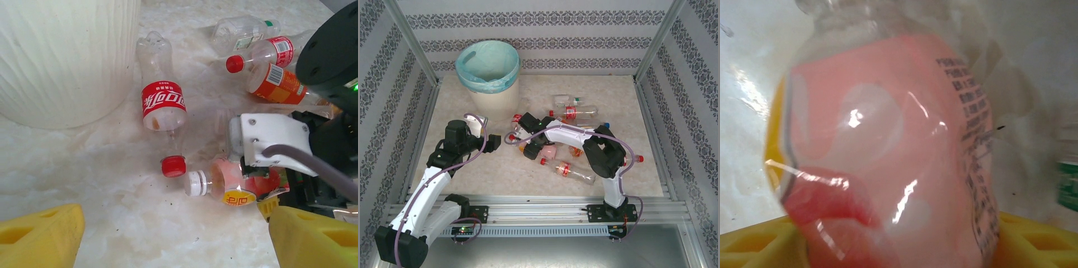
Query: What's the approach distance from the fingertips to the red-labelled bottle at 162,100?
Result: 21.3 cm
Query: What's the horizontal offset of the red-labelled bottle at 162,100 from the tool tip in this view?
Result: Left by 1.9 cm
